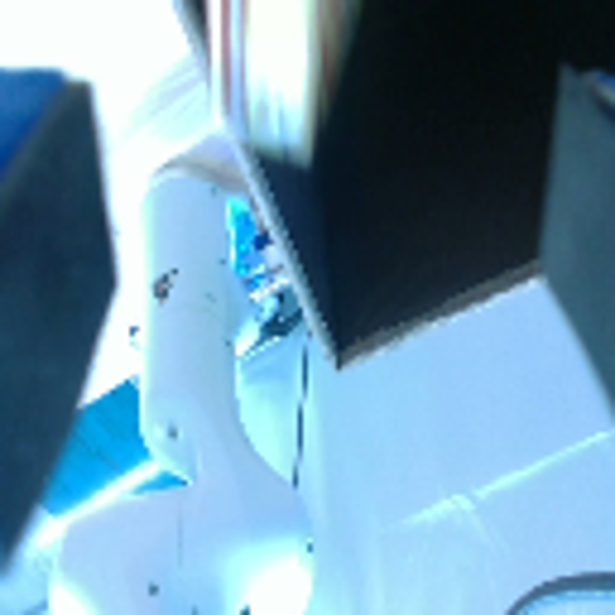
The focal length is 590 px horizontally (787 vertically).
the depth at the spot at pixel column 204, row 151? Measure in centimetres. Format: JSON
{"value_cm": 75.1}
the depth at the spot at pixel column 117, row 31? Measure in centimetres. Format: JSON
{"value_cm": 65.4}
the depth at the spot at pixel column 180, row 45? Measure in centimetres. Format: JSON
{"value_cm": 67.2}
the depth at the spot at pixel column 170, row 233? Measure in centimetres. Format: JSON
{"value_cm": 72.0}
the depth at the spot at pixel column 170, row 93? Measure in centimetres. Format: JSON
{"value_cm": 70.2}
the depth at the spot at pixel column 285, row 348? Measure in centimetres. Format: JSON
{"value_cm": 96.4}
